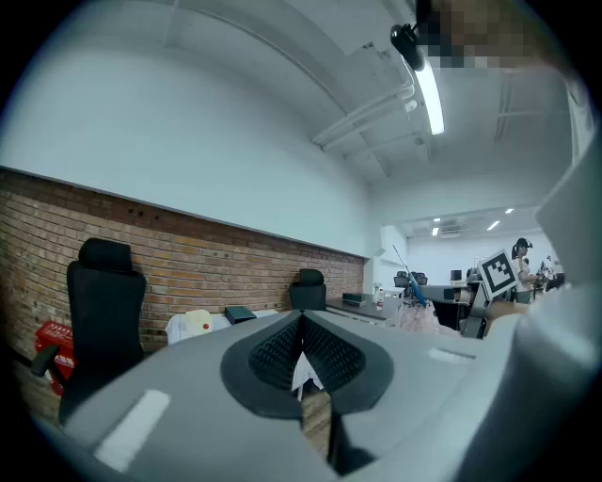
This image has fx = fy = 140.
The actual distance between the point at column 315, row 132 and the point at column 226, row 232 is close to 179 cm.
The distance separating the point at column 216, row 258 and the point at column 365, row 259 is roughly 255 cm.
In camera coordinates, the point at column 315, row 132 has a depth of 170 cm.
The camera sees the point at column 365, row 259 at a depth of 264 cm.
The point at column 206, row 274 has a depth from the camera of 88 cm.
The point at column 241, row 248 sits 108 cm from the camera.
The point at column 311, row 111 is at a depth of 146 cm.
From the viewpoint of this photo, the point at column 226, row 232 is 100 cm away.
